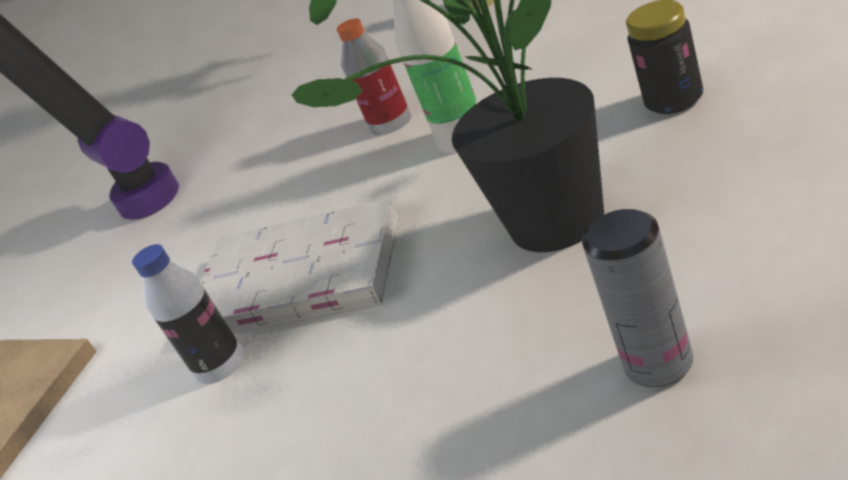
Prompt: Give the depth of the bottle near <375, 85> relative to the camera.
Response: approximately 114.6 centimeters

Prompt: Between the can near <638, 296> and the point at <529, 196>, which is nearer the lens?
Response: the can near <638, 296>

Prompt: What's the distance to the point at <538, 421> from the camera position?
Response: approximately 74.1 centimeters

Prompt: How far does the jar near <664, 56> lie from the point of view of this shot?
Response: approximately 95.8 centimeters

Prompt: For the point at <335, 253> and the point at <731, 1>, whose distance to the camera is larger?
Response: the point at <731, 1>

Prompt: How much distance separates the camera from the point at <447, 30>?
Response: approximately 102.6 centimeters

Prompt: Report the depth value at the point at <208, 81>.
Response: approximately 152.4 centimeters

